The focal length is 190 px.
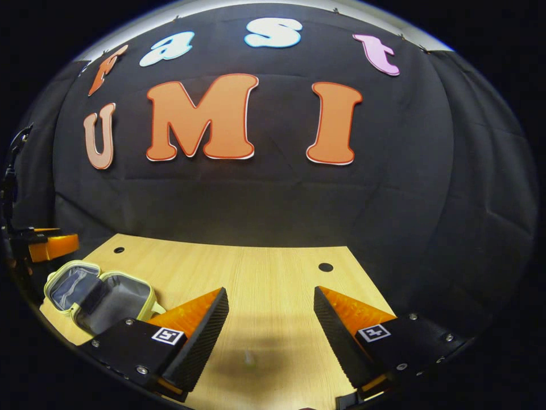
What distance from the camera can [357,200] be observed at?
0.62 m

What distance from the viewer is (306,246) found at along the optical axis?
71.3 cm

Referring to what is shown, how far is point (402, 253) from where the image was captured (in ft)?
2.06

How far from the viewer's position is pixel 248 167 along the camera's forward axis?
1.806 ft

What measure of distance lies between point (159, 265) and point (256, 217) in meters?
0.41

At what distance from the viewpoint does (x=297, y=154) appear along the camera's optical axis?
539 mm

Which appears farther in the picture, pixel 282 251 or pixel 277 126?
pixel 282 251

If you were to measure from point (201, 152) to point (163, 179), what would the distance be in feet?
0.59

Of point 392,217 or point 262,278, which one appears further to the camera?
point 392,217

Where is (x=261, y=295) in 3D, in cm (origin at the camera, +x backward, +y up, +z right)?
(-45.7, -28.6, -2.9)

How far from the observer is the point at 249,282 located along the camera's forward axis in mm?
510

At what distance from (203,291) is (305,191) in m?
0.48

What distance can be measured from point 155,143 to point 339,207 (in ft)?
2.23

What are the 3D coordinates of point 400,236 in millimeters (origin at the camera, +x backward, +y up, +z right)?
(-689, -158, 589)

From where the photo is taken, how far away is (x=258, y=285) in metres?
0.50

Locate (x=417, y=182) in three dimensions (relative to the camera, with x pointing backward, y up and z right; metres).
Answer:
(-0.576, 0.110, 0.592)

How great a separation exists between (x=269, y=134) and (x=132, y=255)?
734 mm

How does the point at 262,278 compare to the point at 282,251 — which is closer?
the point at 262,278

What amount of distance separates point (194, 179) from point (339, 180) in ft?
1.56

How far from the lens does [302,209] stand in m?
0.63

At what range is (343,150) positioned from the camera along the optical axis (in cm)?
53.7

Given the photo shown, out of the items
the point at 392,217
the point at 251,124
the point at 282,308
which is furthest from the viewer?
the point at 392,217

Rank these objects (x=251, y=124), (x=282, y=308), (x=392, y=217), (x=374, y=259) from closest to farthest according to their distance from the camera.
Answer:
(x=282, y=308) → (x=251, y=124) → (x=392, y=217) → (x=374, y=259)
